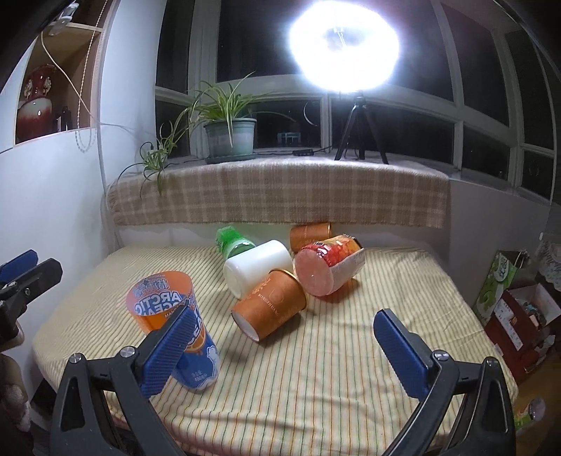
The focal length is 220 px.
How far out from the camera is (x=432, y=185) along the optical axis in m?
0.401

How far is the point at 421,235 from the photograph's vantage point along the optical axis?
1.500 feet

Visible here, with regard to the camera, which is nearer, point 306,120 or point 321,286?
point 321,286

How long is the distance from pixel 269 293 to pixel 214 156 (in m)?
0.442

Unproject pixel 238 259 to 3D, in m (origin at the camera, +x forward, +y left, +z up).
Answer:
(0.322, 0.064, -0.026)

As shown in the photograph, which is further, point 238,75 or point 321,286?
point 238,75

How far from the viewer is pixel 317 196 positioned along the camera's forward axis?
1.474 ft

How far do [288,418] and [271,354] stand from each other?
9.0cm

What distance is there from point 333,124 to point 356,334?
1136 mm

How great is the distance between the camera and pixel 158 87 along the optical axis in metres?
0.625

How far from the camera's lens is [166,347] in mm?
72

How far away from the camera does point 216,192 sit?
46.8cm

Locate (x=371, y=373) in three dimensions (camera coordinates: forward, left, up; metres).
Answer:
(0.202, -0.106, -0.153)

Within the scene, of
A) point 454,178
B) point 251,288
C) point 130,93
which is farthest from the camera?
point 130,93

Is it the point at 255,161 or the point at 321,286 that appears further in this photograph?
the point at 255,161

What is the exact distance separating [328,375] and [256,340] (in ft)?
0.327

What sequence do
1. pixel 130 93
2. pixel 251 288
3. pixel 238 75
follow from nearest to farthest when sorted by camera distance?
pixel 251 288 < pixel 130 93 < pixel 238 75

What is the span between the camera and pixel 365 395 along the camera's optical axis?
175mm

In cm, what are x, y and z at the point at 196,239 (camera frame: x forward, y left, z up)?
(52.4, 21.6, 0.8)

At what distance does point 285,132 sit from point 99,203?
40.49 inches

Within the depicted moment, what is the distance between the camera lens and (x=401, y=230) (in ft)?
1.507

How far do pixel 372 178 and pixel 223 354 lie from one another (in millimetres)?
428

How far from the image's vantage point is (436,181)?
395 mm
